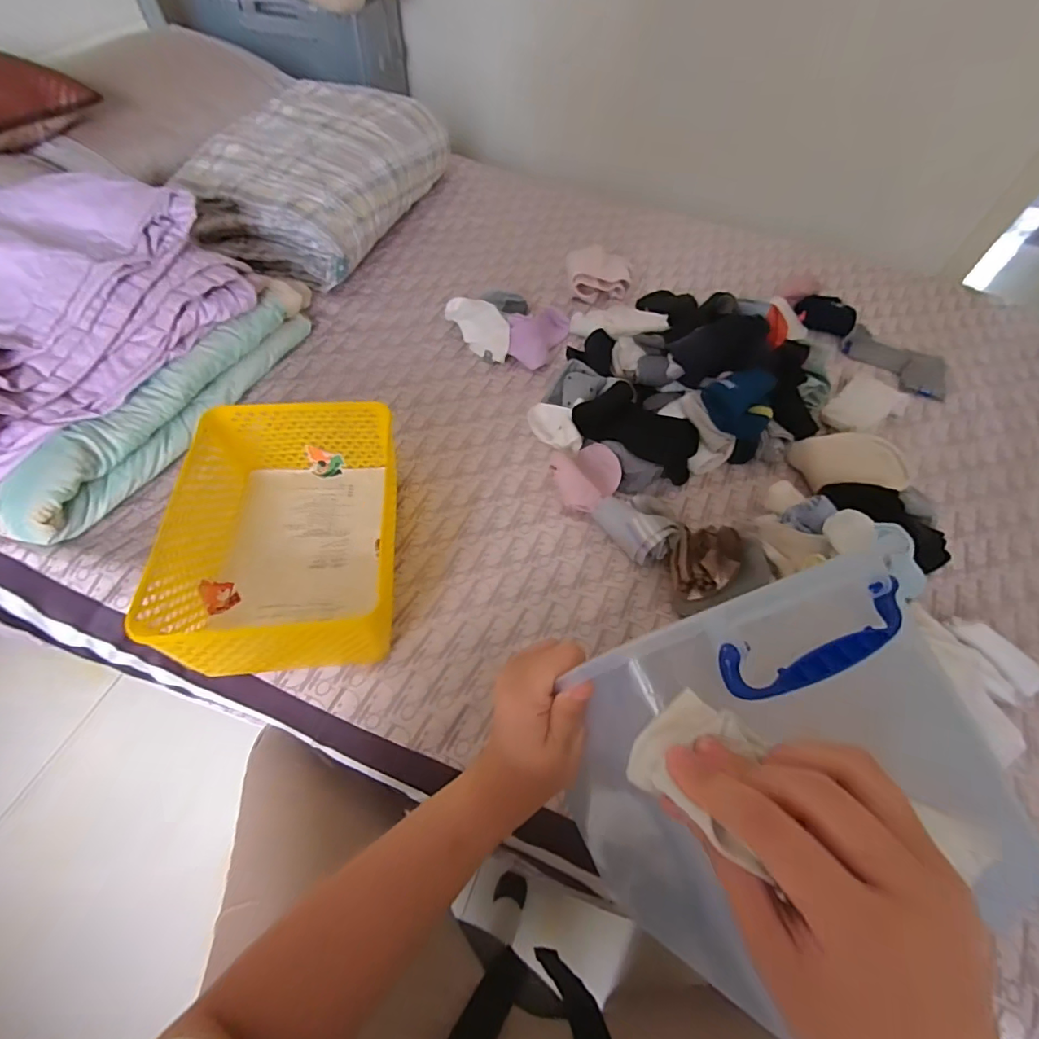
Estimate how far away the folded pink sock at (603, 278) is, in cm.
87.4
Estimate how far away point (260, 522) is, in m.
0.481
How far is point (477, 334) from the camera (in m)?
0.760
